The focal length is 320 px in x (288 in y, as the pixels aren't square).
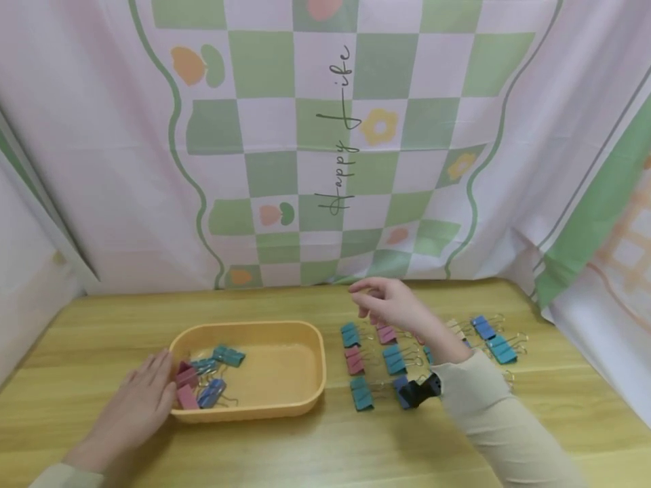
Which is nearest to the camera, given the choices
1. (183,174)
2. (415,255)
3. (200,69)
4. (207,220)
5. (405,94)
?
(200,69)

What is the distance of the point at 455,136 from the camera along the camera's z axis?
1.732 ft

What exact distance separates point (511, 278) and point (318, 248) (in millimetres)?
480

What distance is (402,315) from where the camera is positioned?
392 millimetres

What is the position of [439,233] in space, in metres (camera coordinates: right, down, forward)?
(0.233, -0.025, 0.663)

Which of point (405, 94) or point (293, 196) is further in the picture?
point (293, 196)

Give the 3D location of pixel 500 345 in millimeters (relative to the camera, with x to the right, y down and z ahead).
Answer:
(324, 209, 596)

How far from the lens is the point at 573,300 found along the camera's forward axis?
0.64m

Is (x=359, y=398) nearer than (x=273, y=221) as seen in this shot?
Yes

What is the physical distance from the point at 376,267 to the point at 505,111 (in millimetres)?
400

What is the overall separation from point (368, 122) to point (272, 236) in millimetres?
283

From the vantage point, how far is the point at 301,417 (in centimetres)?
48.9

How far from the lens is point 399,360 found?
1.850 feet

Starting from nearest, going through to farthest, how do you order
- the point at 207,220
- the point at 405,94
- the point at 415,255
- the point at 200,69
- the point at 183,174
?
1. the point at 200,69
2. the point at 405,94
3. the point at 183,174
4. the point at 207,220
5. the point at 415,255

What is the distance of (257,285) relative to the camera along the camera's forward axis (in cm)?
72.8

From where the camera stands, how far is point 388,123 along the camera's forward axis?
49.5 cm

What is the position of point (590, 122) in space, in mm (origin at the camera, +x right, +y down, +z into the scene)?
(456, -232, 555)

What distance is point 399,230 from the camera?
675 mm

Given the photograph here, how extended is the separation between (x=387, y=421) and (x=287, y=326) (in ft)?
0.78

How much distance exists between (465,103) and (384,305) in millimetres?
363

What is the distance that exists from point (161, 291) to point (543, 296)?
800mm

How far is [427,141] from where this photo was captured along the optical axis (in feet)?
1.72

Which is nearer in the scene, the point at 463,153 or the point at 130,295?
the point at 463,153
